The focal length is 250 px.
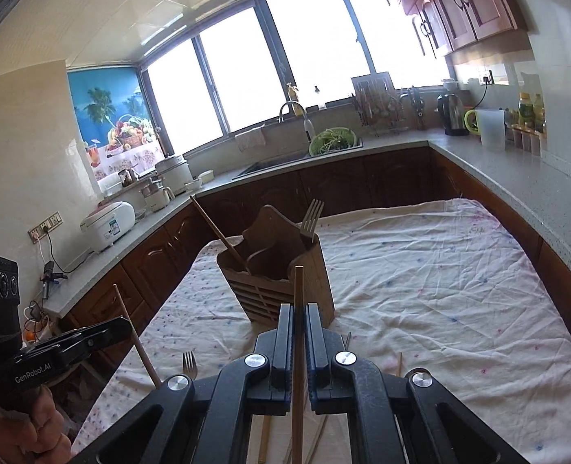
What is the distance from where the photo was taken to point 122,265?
1.017 meters

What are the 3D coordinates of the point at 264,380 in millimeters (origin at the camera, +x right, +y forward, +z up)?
(-8, 75, -51)

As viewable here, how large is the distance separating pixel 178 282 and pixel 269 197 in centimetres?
73.4

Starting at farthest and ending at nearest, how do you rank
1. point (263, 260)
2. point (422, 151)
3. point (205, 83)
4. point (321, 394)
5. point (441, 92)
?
point (205, 83)
point (441, 92)
point (422, 151)
point (263, 260)
point (321, 394)

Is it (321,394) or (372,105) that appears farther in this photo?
(372,105)

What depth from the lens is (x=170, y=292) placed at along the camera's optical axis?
127.4 centimetres

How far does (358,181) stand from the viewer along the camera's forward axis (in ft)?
4.239

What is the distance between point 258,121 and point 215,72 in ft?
2.126

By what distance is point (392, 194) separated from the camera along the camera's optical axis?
1.273 m

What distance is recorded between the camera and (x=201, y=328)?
17.60 inches

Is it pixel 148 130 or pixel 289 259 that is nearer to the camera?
pixel 289 259

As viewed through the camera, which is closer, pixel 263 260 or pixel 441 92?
pixel 263 260

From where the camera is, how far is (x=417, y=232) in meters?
0.498

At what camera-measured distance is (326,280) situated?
0.350 metres

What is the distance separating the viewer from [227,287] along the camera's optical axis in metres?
0.552

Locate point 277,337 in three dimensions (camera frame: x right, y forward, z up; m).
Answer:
(-0.003, 0.094, -0.042)

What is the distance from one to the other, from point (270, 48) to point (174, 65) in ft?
3.256

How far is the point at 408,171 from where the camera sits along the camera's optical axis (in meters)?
1.182

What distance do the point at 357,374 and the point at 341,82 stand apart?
2055 mm

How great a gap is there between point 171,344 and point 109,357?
78.1cm

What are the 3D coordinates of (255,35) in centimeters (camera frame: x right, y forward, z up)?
(-27.3, 164.5, 167.9)

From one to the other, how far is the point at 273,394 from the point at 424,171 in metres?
1.360

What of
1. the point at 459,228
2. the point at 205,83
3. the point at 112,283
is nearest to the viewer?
the point at 459,228
